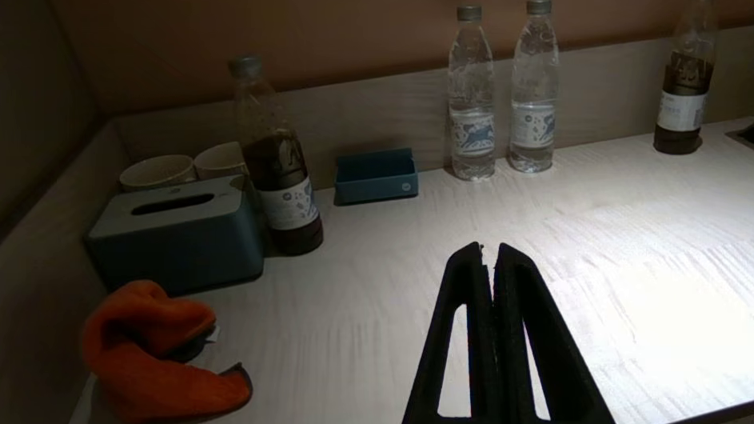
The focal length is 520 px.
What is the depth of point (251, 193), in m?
0.64
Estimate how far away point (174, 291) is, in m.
0.59
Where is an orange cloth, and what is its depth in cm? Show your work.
Location: (143, 324)
Edges: (121, 287), (192, 416)
Size in pixels = √((192 − 121)² + (416 − 287)²) = 147 px
True size ≈ 12.6 cm
Distance = focal length × true size ÷ size in pixels = 520 × 12.6 ÷ 147 = 44.6 cm
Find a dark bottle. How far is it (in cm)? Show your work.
Location: (271, 148)
Edges: (243, 56), (303, 253)
Size in pixels = √((303 − 243)² + (253 − 56)²) = 206 px
True size ≈ 22.9 cm
Distance = focal length × true size ÷ size in pixels = 520 × 22.9 ÷ 206 = 57.8 cm
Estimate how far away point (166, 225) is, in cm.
54.0
